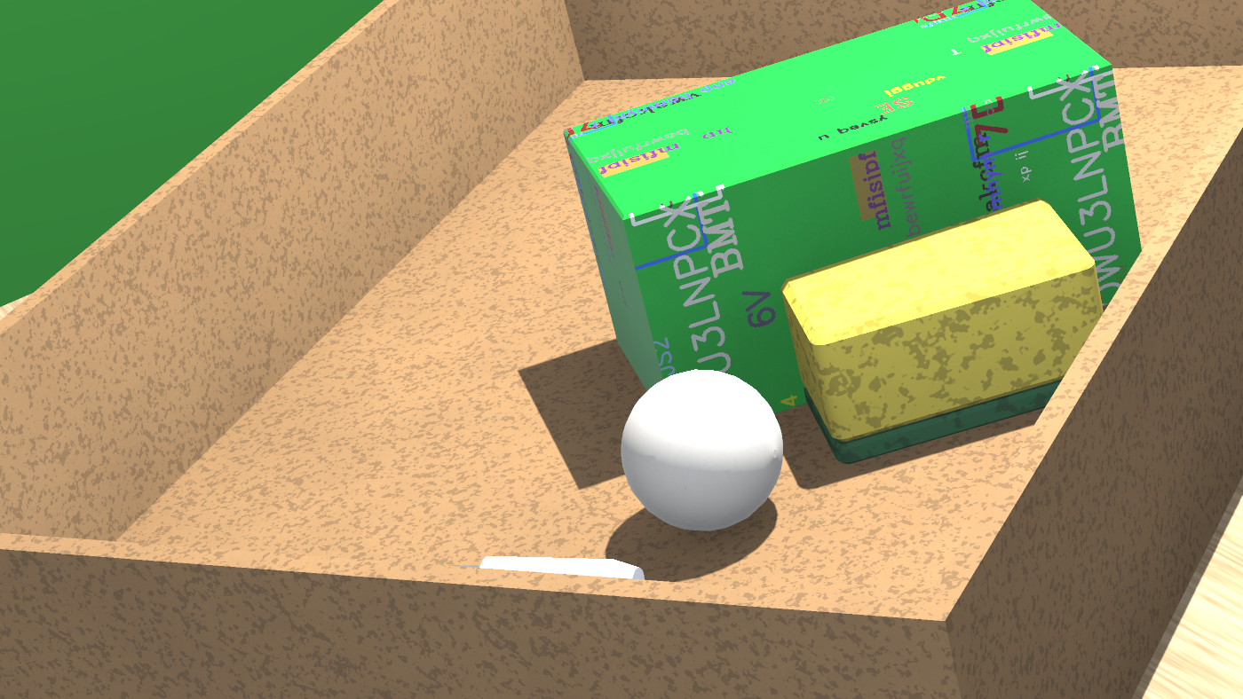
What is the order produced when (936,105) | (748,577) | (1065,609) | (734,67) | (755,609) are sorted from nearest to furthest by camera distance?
(755,609)
(1065,609)
(748,577)
(936,105)
(734,67)

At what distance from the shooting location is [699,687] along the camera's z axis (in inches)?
22.13

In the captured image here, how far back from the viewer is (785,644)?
1.792 feet

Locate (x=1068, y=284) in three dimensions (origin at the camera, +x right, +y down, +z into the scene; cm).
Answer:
(11.1, -1.6, 71.4)

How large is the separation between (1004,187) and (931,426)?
0.225 feet

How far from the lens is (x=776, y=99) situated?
0.767 meters

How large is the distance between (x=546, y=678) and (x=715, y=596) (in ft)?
0.156

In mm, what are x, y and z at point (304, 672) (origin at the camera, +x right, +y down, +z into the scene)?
(-67, 69, 611)

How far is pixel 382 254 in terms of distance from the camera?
889mm

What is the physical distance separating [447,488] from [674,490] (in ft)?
0.300

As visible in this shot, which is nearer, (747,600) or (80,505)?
(747,600)

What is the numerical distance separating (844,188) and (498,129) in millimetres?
235

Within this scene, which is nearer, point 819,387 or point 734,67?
point 819,387

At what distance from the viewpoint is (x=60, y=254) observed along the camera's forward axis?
4.346ft

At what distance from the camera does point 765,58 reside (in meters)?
0.959

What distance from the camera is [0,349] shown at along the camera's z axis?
2.417ft

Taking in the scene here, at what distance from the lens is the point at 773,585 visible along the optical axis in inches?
26.95
